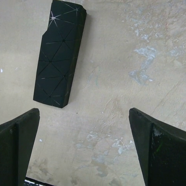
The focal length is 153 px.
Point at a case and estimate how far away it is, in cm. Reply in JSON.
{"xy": [60, 54], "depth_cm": 23.5}
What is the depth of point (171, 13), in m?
0.22
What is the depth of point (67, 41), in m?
0.23
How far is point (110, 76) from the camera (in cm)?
25.5
